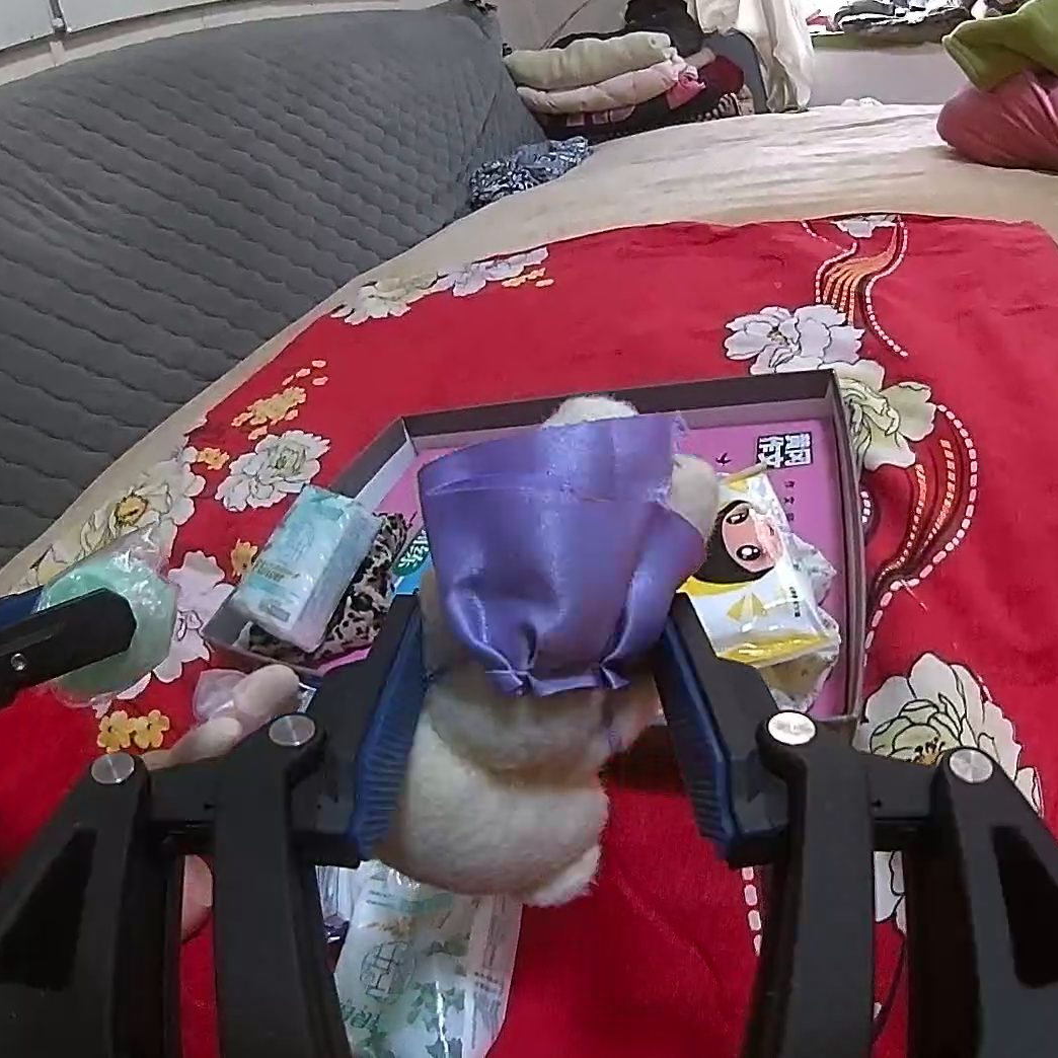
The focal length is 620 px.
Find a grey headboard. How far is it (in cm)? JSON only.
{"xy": [95, 248], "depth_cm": 63.0}
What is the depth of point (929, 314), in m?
0.385
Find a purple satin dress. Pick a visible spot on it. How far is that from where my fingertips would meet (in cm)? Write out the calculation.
Where the fingertips would meet: pixel (549, 621), depth ≈ 12.9 cm
Purple satin dress: pixel (551, 583), depth ≈ 9.5 cm
Forward = object depth − fingertip depth = 9.5 − 12.9 = -3.4 cm
Right of the fingertips ≈ 0.0 cm
Down from the fingertips ≈ -1.6 cm
Total distance = √(forward² + right² + down²) = √((-3.4)² + 0.0² + (-1.6)²) = 3.8 cm
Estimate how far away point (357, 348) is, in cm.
65.9
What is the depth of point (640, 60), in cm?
157.8
